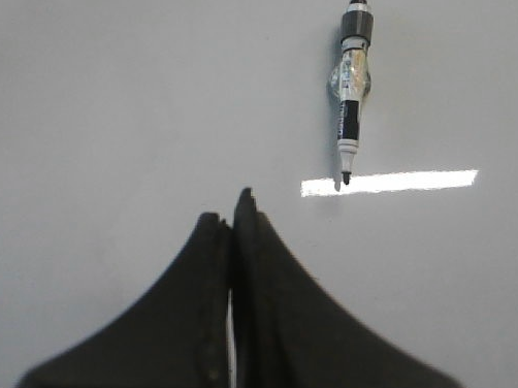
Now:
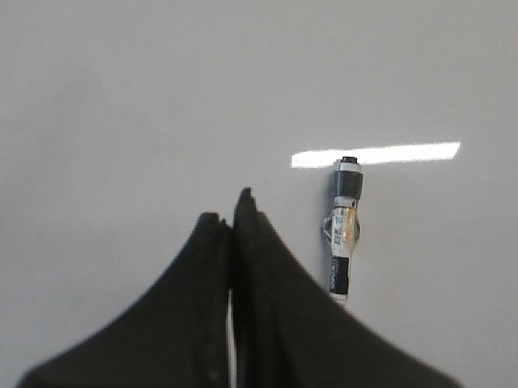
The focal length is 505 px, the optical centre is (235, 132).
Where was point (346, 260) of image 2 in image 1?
[355, 104]
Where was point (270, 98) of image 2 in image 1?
out of view
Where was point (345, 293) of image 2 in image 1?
[355, 138]
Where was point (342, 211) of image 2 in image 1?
[350, 53]
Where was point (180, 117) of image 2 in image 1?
out of view
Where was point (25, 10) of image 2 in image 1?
out of view
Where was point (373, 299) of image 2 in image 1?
[387, 156]
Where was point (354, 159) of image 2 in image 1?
[363, 0]
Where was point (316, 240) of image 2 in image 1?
[322, 98]
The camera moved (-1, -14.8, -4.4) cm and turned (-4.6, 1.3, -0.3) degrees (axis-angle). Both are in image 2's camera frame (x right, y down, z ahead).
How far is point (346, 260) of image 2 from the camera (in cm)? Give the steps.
Match in image 1: (355, 104)
Lens distortion: small
Without the rotation = (355, 104) rotated by (4.6, -1.3, 0.3) degrees = (344, 64)
Disparity in y = 64 - 260 = -196 px
Pixels from centre = 64 - 132 = -68 px
Depth = (focal length · move down - pixels from centre · move ahead) / disparity = (505 · (-14.8) - (-68) · (-4.4)) / (-196) = (-7474 - 299.2) / (-196) = -7773.2 / (-196) = 39.7 cm
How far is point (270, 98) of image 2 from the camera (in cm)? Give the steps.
Match in image 1: out of view, so can't triangulate
Estimated depth ≈ 43.9 cm
